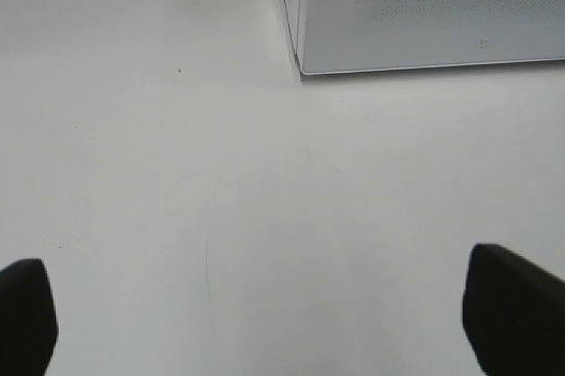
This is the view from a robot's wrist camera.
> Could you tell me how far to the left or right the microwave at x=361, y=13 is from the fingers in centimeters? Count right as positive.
9.6
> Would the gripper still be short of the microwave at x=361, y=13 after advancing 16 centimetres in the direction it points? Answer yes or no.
Yes.
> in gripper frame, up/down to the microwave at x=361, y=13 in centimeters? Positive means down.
-5.2
